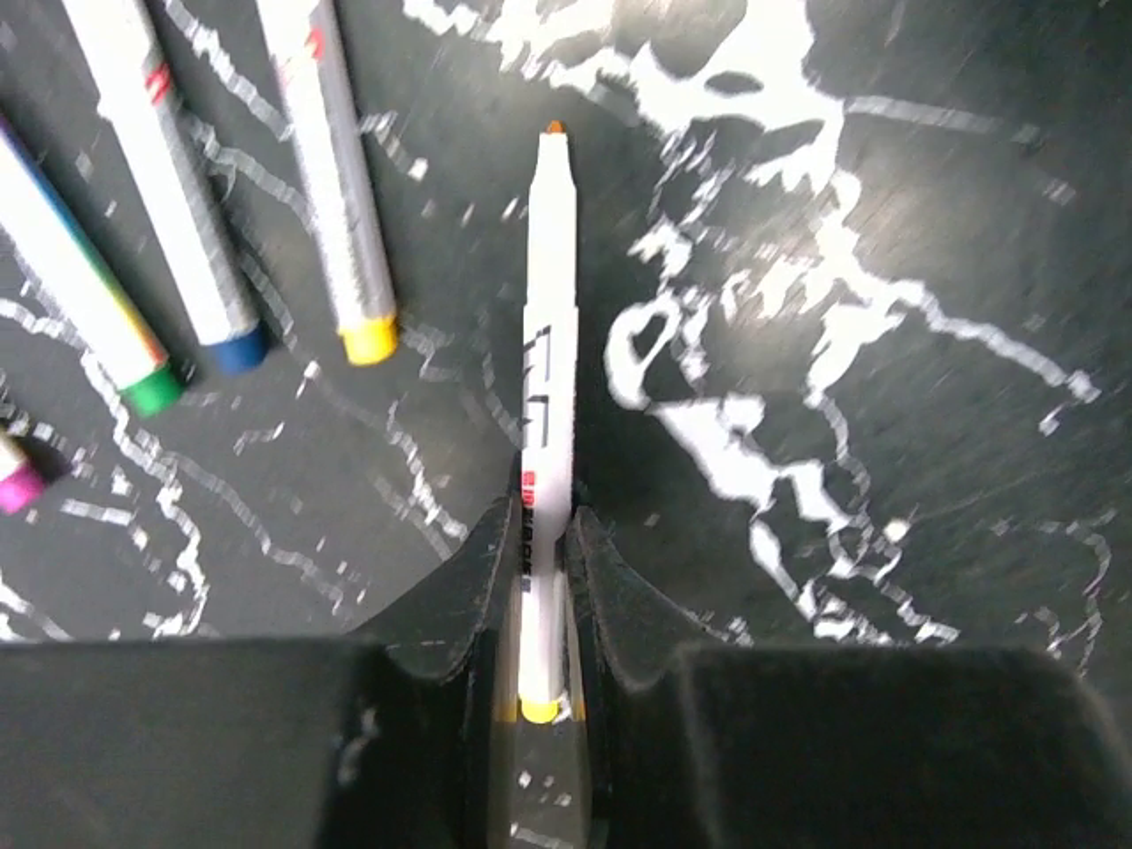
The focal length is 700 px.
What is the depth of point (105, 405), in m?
0.154
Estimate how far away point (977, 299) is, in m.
0.123
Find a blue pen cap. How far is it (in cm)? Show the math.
Pixel: (237, 354)
Opposite edges: (217, 362), (266, 342)
Span in pixels = sqrt((266 - 217)**2 + (362 - 342)**2) = 53 px
Real span ~ 1.0 cm
Depth = focal length * real span / span in pixels = 700 * 1.0 / 53 = 13.2 cm
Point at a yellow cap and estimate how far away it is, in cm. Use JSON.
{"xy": [372, 344], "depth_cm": 13.1}
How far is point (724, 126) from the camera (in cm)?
11.6
